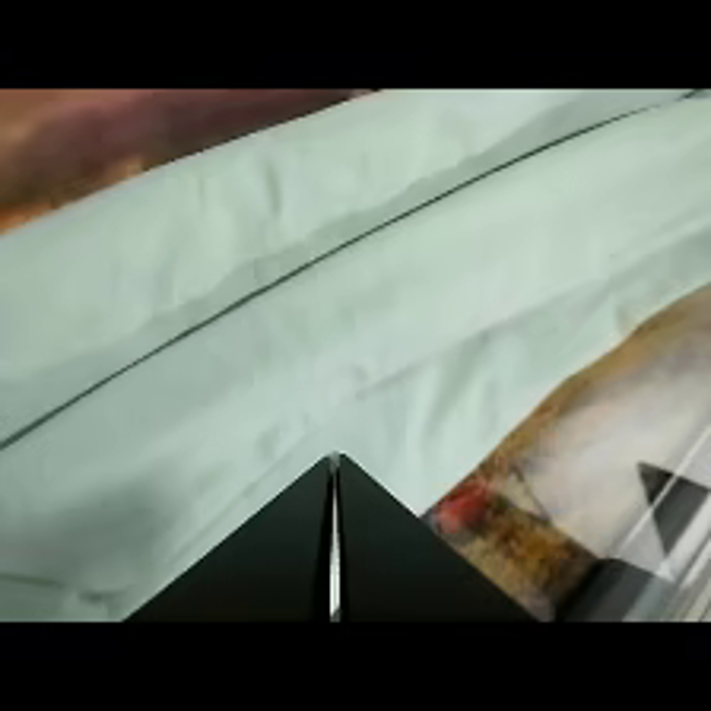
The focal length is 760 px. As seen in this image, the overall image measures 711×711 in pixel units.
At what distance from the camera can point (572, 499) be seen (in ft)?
1.514

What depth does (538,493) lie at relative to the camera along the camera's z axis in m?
0.430

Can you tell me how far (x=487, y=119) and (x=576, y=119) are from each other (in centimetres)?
6.8

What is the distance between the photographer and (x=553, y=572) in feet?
1.528

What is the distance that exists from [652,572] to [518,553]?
185mm

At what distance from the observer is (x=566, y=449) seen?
17.36 inches

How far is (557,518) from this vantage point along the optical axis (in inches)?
17.86

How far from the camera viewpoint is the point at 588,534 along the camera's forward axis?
488 millimetres

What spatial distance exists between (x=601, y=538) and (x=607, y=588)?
0.046m

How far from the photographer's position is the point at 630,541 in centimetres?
53.6

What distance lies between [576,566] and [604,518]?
0.127ft

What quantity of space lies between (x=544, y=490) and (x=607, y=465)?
0.074 m

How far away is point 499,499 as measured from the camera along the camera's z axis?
40.2 centimetres

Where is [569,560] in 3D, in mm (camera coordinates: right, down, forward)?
(149, 121, 477)

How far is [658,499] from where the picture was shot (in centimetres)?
55.4

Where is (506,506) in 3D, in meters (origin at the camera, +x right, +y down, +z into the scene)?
(0.094, 0.074, 0.408)

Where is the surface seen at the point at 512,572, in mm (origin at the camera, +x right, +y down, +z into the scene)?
(102, 116, 431)
